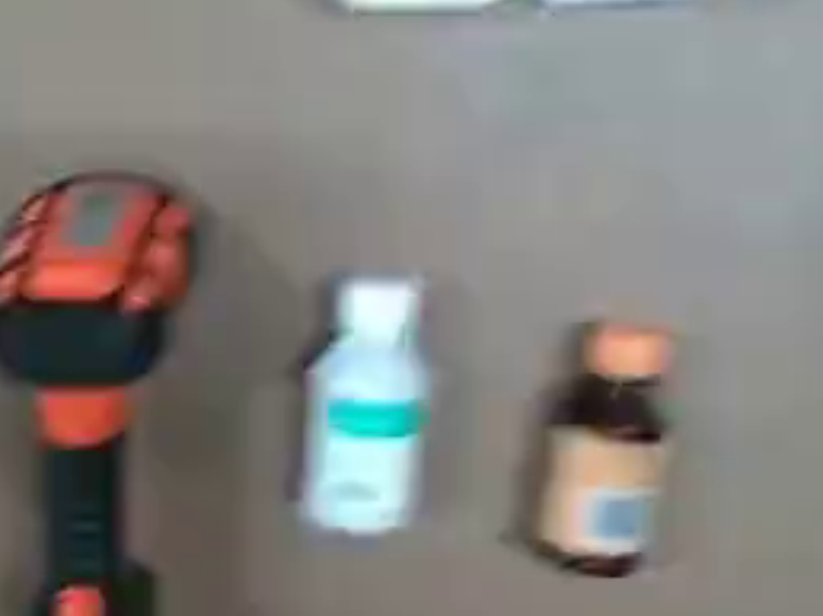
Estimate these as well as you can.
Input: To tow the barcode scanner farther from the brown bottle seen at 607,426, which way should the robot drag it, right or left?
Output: Left.
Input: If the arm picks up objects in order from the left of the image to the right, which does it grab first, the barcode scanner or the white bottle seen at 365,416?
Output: The barcode scanner.
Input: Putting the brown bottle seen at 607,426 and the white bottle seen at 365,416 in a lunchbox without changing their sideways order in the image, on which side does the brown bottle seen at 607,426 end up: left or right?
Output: Right.
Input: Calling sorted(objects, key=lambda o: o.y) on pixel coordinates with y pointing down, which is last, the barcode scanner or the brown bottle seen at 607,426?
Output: The brown bottle.
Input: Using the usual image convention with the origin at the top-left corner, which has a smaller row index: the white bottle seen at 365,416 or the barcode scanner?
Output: The barcode scanner.
